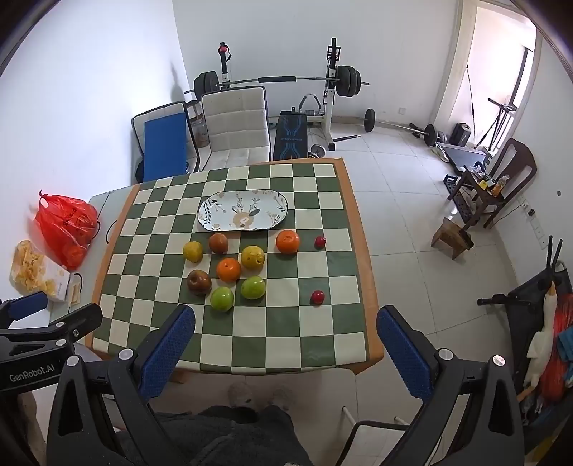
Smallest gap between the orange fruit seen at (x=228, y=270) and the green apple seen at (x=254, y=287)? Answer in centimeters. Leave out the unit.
2.7
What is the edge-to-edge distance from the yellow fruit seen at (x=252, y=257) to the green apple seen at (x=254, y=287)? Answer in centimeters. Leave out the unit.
3.2
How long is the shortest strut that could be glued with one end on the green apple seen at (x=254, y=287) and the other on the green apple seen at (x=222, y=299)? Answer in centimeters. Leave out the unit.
2.1
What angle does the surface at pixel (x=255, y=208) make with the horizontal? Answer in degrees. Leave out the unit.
3
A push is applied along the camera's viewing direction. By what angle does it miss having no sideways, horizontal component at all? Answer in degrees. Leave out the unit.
34
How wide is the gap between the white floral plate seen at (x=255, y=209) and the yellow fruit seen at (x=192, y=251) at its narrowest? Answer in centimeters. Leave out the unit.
7.2
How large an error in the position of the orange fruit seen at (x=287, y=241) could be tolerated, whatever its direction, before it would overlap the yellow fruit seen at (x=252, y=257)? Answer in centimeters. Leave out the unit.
4.0
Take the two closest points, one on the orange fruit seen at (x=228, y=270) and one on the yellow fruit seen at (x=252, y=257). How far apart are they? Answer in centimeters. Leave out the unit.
0.9
